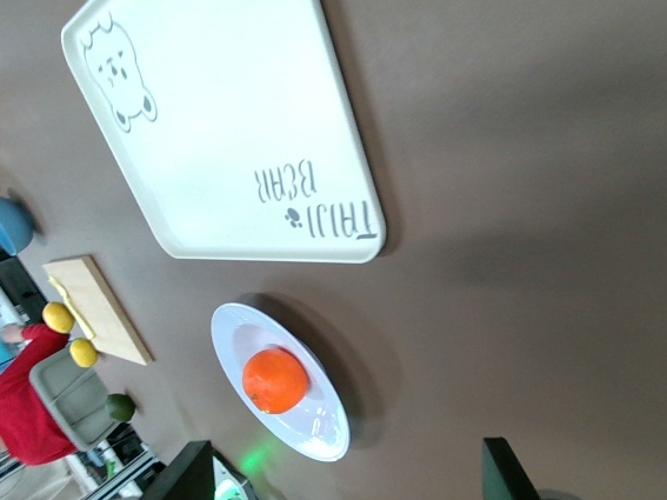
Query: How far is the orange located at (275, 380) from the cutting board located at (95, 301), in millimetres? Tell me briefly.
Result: 629mm or so.
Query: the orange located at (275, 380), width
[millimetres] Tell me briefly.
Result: Best guess: 71mm.
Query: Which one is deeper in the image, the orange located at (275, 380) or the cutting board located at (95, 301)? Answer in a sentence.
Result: The cutting board, it's more distant.
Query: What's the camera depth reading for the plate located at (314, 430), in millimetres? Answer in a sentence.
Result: I'd estimate 545mm.
